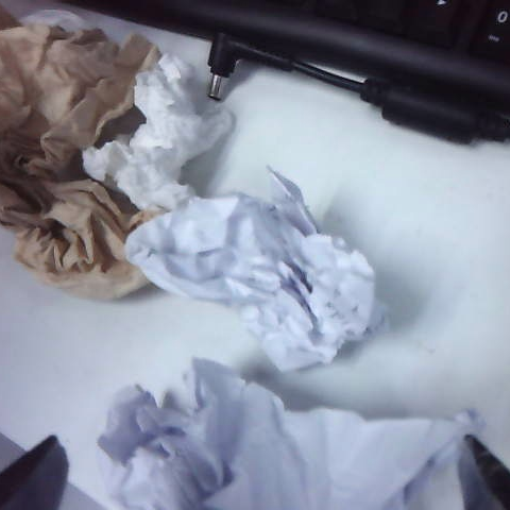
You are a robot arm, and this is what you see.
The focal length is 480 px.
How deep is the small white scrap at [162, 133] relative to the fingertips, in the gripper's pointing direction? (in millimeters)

Roughly 124 mm.

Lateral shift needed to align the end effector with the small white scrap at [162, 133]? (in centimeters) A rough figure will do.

About 5 cm to the left.

